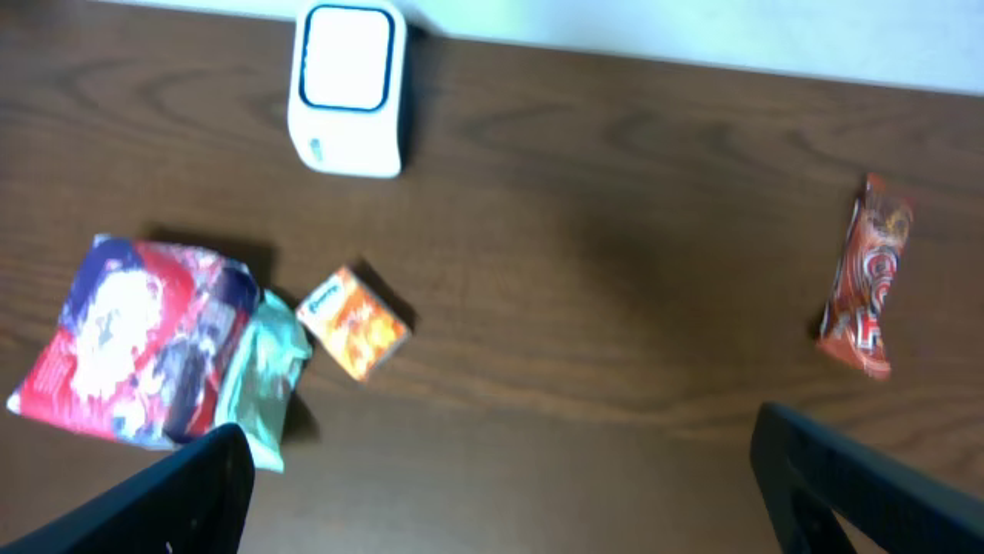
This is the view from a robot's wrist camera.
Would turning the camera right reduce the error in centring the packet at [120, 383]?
No.

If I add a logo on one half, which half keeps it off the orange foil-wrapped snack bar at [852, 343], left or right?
Left.

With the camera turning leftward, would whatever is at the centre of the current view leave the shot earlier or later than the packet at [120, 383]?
Earlier.

